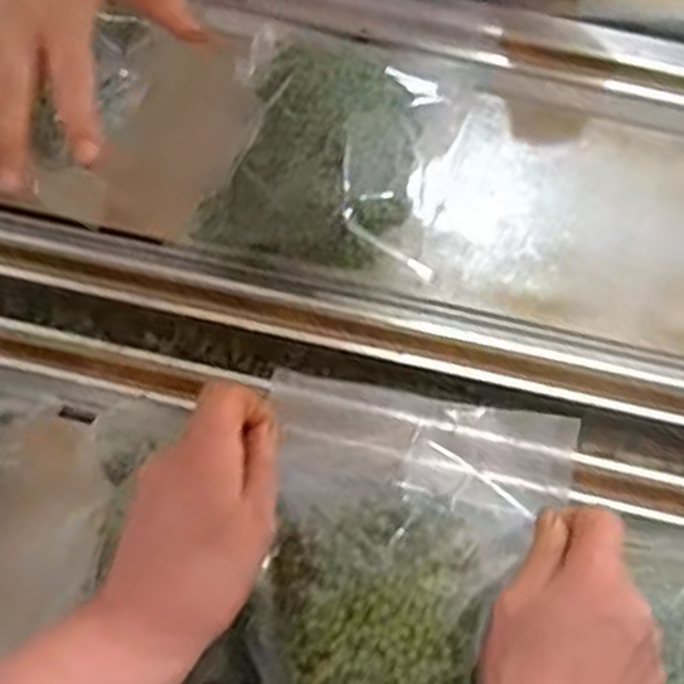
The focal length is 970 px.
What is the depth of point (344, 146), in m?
0.589
